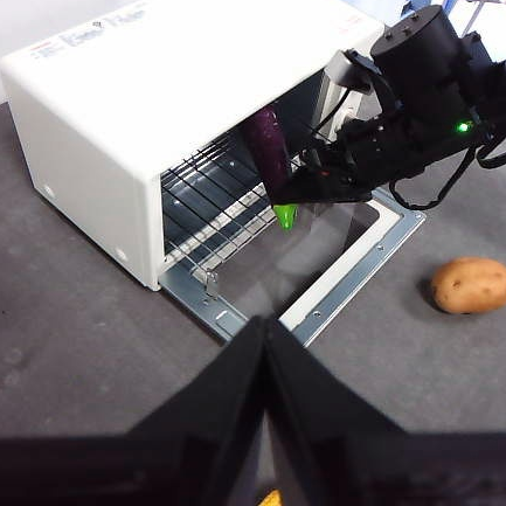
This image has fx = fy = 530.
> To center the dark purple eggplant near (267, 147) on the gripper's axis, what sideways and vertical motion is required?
It's 0.002 m right and 0.045 m down.
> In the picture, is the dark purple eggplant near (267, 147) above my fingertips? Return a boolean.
True.
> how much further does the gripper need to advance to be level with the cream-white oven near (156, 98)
Estimated 0.379 m.
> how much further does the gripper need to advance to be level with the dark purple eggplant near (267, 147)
Estimated 0.438 m.
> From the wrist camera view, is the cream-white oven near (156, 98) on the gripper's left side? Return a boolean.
True
